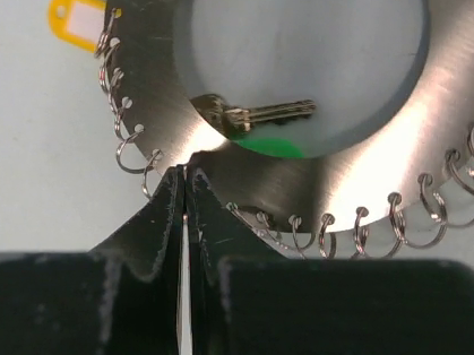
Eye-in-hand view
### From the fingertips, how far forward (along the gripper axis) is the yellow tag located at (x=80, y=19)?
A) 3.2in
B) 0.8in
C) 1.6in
A

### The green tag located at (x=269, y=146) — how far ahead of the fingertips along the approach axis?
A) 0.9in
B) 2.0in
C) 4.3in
A

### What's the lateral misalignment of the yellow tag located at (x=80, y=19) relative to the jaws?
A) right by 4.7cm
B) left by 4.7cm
B

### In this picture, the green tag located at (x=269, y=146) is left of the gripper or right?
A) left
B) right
B

